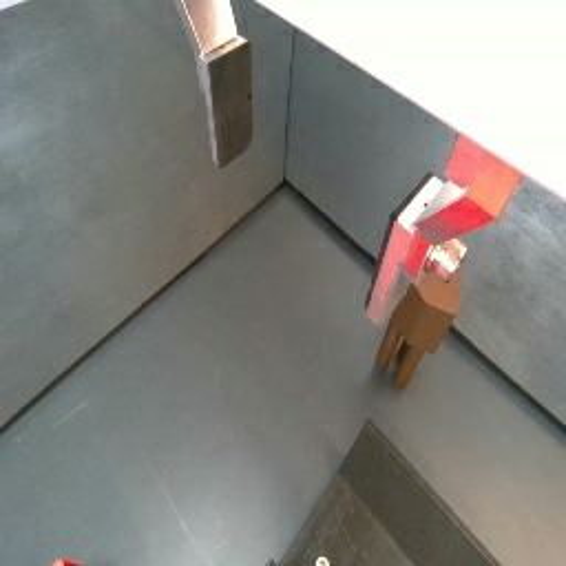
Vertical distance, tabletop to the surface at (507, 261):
5 cm
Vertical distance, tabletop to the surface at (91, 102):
11 cm
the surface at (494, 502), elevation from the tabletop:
0 cm
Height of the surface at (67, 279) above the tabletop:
5 cm
